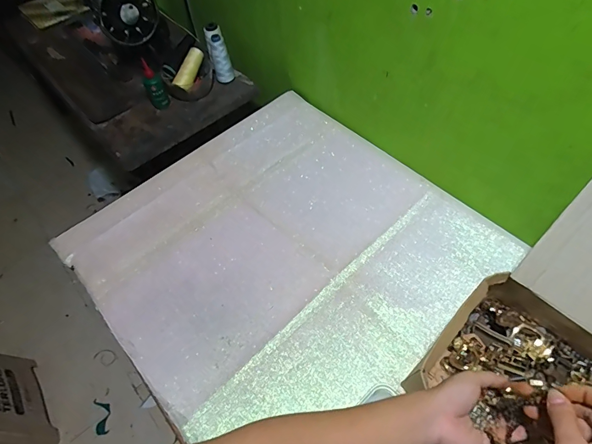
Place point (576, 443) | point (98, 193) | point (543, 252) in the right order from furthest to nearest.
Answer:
point (98, 193) > point (543, 252) > point (576, 443)

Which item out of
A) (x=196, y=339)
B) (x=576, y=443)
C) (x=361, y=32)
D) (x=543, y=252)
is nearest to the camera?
(x=576, y=443)

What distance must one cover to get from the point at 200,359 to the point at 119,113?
2.170 feet

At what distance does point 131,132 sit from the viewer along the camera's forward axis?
0.864 metres

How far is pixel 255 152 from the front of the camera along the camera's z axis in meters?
0.798

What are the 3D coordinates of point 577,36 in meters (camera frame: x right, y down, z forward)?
(0.308, -0.203, 0.400)

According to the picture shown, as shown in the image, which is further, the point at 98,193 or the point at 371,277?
the point at 98,193

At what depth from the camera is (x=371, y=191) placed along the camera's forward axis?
28.62 inches

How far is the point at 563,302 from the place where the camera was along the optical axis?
1.513 ft

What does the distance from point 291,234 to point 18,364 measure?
47.28 inches

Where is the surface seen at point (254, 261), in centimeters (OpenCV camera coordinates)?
(-7.5, 7.0, 65.7)

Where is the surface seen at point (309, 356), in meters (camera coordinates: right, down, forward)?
(0.021, 0.203, 0.552)

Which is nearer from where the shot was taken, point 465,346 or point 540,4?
point 540,4

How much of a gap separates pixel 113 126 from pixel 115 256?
1.235ft

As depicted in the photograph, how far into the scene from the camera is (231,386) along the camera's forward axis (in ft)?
1.769

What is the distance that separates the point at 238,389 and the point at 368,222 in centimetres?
35.6

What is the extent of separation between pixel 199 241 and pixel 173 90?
0.443 metres

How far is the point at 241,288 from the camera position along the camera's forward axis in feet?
2.053

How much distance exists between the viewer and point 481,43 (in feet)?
1.588

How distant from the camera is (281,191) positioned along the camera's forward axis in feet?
2.441

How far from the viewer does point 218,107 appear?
3.067 feet

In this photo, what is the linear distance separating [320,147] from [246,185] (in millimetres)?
183

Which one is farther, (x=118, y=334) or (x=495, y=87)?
(x=118, y=334)
